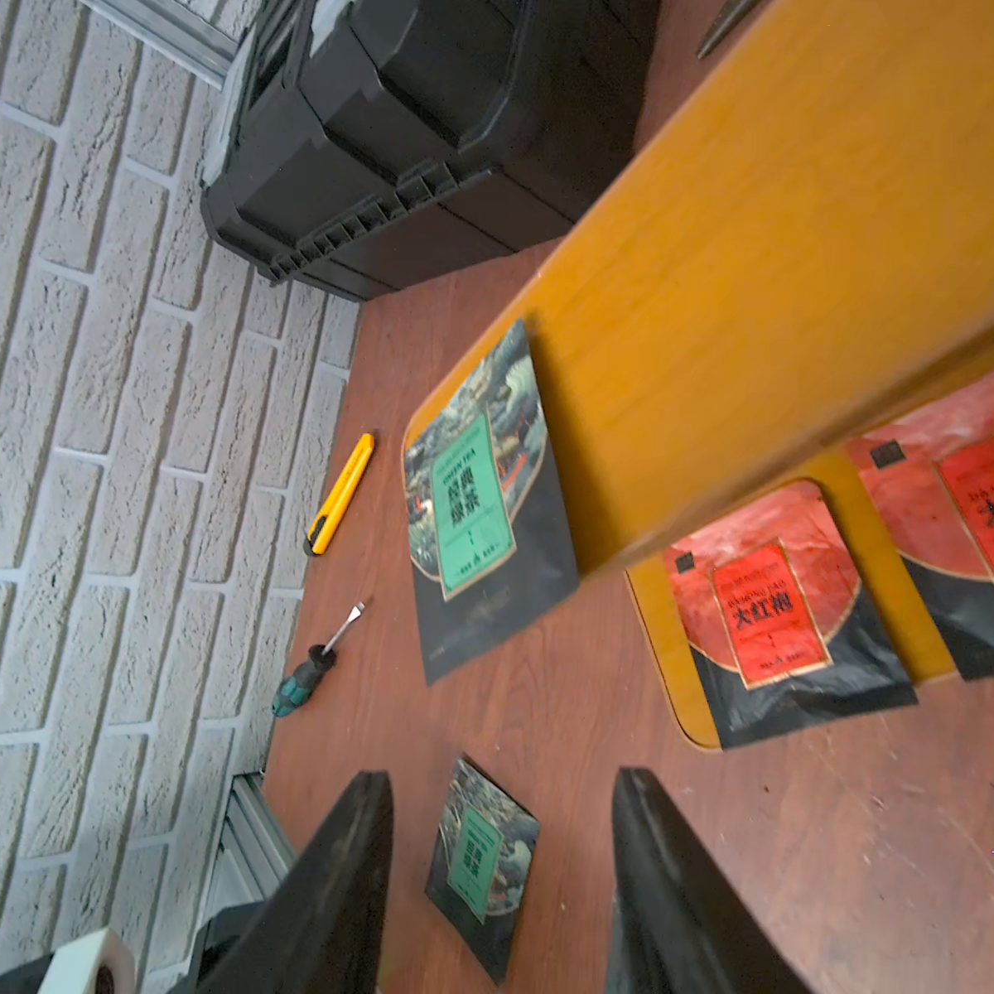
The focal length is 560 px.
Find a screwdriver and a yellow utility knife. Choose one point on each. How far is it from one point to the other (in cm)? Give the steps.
Screwdriver: at (296, 685), depth ≈ 55.7 cm
Yellow utility knife: at (335, 505), depth ≈ 59.3 cm
Offset across the image ≈ 16.8 cm
Depth offset = 59.3 - 55.7 = 3.6 cm
Total distance = √(offset across the image² + depth offset²) = √(16.8² + 3.6²) = 17.2 cm
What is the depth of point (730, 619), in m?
0.25
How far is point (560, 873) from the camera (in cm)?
30.9
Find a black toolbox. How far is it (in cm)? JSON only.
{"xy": [424, 136], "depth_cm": 31.1}
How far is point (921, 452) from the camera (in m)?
0.21
